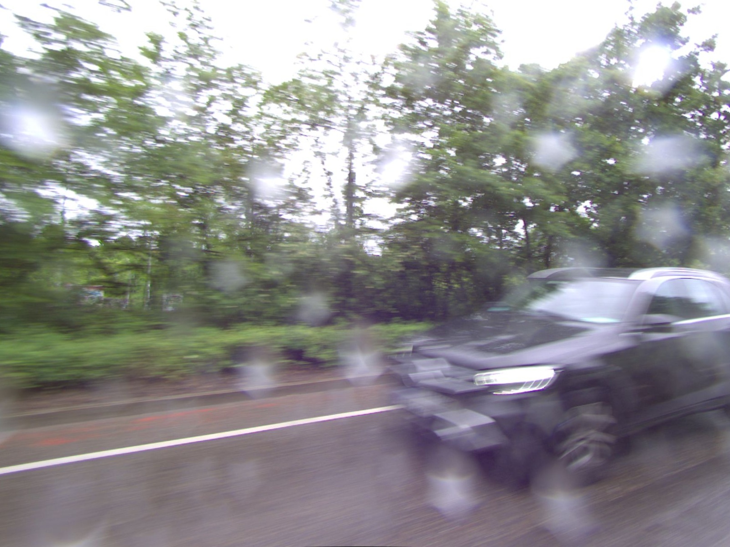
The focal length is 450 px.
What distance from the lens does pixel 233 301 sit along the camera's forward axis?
23.0 ft

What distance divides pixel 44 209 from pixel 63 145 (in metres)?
1.35

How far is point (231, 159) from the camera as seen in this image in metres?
7.85

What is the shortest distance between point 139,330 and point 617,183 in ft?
34.4

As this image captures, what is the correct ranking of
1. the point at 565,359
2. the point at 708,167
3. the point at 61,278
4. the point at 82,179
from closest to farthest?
the point at 565,359 → the point at 82,179 → the point at 61,278 → the point at 708,167

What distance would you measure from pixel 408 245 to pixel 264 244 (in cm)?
260

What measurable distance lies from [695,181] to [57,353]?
12500 mm

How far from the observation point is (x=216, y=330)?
252 inches

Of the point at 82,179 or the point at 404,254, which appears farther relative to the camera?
the point at 404,254

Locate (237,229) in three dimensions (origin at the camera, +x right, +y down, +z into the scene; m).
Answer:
(-2.32, -0.77, 8.09)

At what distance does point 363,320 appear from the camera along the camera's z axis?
830cm

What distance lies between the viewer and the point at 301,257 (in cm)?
771

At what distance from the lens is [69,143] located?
724 centimetres

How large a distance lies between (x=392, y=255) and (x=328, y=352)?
2429mm

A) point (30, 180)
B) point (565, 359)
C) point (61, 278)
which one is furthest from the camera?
point (61, 278)

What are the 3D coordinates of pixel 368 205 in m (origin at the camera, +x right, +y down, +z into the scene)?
(0.08, -1.53, 10.52)

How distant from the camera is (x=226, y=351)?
5940 millimetres

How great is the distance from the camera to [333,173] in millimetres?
12014

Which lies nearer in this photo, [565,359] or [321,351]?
[565,359]

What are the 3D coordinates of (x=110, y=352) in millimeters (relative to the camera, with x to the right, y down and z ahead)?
(-2906, 862, 5084)

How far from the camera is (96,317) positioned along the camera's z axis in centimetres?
683

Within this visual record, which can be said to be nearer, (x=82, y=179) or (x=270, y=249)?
(x=82, y=179)

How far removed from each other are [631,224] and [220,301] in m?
9.92
